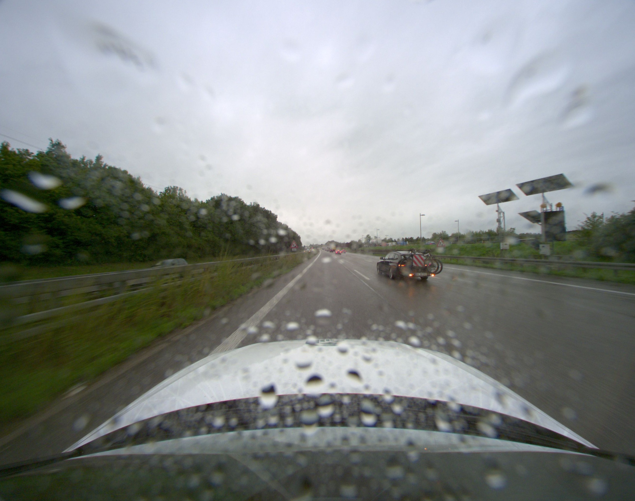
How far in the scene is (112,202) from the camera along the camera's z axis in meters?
30.4

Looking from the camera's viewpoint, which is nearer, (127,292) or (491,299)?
(127,292)

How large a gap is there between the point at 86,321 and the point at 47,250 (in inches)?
1200

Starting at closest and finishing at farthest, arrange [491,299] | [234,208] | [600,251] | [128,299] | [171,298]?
[128,299]
[171,298]
[491,299]
[600,251]
[234,208]

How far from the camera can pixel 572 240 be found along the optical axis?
1755 centimetres

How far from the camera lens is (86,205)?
2825cm

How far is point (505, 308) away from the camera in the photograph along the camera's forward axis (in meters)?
5.91

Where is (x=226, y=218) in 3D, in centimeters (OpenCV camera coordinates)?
(-2759, -868, 6852)

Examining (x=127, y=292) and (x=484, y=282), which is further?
(x=484, y=282)

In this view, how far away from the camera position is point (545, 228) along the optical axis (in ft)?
53.0

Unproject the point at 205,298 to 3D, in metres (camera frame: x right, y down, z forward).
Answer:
(-3.17, 1.33, 6.46)

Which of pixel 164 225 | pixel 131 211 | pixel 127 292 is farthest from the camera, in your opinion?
pixel 164 225

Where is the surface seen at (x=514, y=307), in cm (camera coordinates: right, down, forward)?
(483, 145, 597)

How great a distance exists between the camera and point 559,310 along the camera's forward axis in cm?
565

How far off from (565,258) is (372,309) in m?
17.1

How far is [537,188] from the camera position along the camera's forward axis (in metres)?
17.4

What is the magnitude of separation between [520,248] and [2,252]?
46.1 m

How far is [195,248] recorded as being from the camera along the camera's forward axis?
4999 cm

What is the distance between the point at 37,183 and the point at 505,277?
1541 inches

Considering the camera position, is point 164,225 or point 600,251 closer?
point 600,251

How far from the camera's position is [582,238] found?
16719mm

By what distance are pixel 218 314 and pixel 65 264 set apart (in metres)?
31.1

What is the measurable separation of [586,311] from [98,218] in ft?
137
